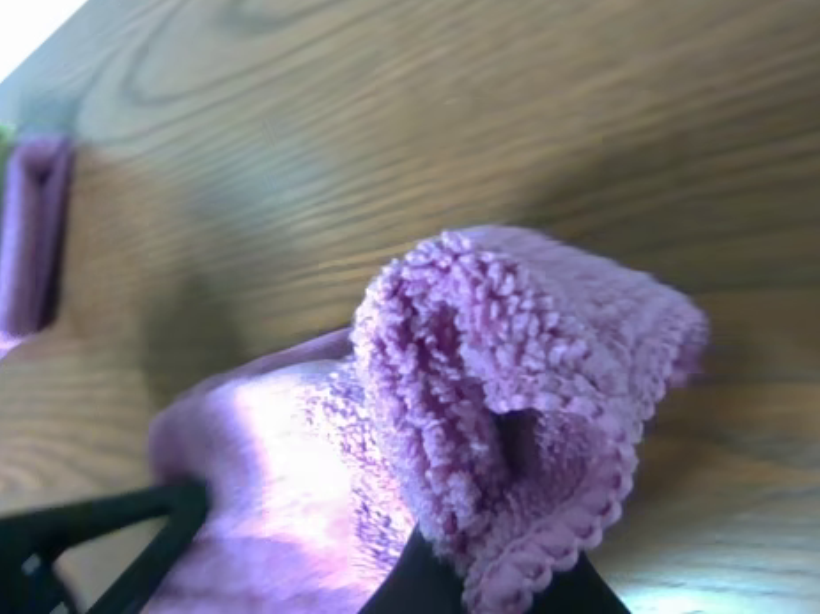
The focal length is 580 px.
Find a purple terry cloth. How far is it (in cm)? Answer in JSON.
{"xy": [38, 174], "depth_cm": 39.1}
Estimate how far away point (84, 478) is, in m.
0.339
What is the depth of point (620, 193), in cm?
17.3
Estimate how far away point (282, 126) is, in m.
0.271
